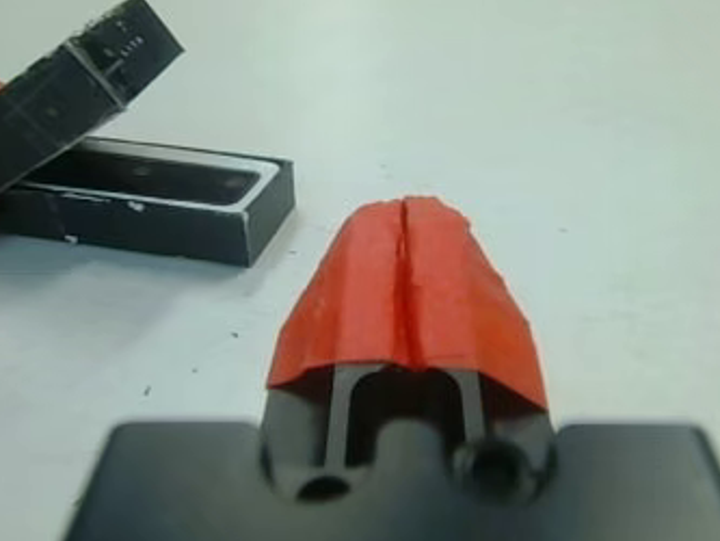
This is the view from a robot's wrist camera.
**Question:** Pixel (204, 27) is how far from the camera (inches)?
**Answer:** Somewhere near 17.9 in.

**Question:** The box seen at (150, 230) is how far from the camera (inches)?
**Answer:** Somewhere near 9.2 in.

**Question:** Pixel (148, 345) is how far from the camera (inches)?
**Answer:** Somewhere near 8.0 in.

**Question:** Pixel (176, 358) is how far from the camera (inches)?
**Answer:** Somewhere near 7.8 in.

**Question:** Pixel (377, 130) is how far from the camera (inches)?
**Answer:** Somewhere near 12.7 in.

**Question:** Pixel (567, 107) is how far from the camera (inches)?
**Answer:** Somewhere near 13.5 in.

